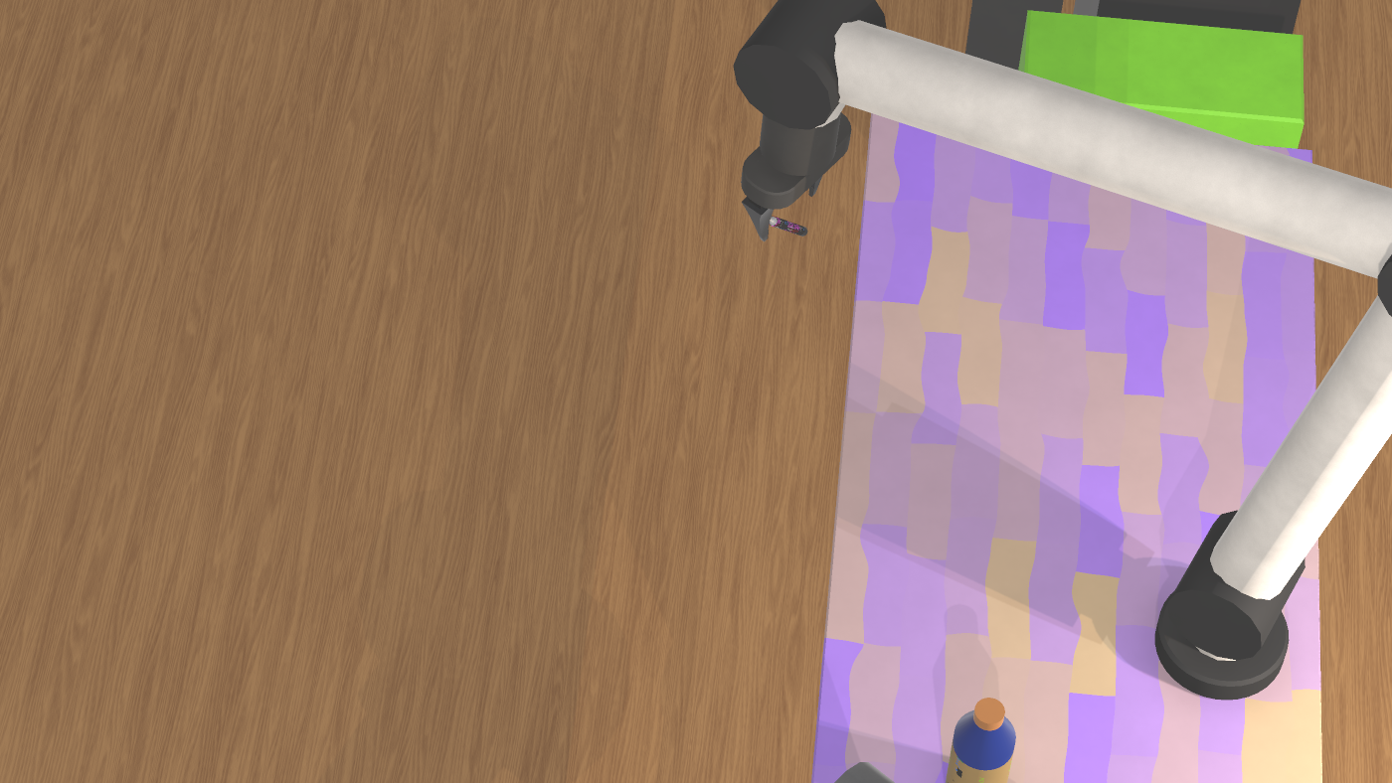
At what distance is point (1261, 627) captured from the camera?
3.336 meters

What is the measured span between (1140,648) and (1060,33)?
42.58 inches

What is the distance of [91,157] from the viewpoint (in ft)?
15.312

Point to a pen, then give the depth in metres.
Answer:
(787, 226), 3.334 metres

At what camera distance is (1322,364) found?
14.791 ft

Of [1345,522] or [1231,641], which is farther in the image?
[1345,522]

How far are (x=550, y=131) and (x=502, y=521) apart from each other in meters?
0.673

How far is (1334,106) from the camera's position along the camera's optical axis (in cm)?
478.7

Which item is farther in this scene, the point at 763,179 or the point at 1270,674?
the point at 1270,674

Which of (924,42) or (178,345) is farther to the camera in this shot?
(178,345)

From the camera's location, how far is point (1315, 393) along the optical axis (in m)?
3.101

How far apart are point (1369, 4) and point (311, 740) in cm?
195.5

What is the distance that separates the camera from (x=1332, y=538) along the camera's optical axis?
433.8 cm

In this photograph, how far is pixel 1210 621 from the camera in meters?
3.364

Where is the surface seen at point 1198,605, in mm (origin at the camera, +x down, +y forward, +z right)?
(217, 3355, 509)

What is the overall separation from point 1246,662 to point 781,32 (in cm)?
87.1

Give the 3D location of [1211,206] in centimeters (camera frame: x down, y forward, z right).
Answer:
(-16.4, 293.4, 45.7)

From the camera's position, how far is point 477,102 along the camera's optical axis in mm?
4747
